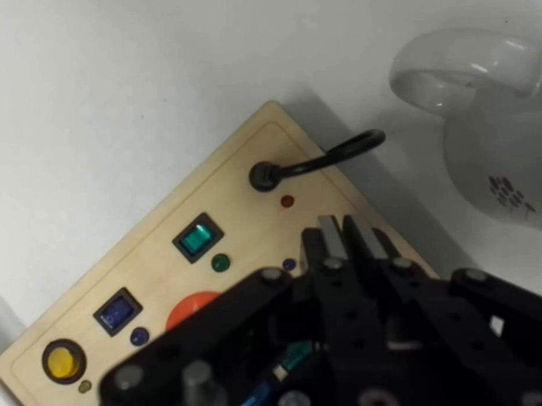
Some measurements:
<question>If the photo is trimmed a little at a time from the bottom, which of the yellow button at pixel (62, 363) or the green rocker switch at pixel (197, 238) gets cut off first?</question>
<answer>the yellow button</answer>
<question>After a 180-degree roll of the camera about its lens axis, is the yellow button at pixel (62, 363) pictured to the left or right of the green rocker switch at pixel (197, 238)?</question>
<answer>right</answer>
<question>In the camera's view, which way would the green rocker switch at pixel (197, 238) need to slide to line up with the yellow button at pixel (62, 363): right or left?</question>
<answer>left</answer>
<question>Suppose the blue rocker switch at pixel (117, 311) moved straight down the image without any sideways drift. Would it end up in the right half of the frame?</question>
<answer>no</answer>
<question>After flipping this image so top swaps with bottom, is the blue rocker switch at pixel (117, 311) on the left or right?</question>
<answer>left</answer>
